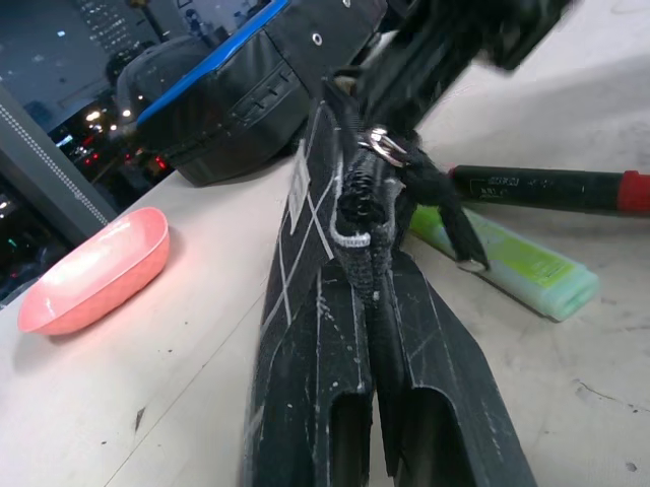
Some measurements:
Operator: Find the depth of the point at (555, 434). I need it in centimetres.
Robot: 12.7 centimetres.
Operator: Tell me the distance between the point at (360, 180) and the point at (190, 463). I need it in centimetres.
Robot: 16.6 centimetres.
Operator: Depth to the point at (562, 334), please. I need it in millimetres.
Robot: 152 millimetres.
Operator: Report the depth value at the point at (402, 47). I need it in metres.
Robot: 0.137 metres.
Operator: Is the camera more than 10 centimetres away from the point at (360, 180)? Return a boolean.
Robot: False
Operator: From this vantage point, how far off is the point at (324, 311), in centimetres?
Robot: 6.9 centimetres.
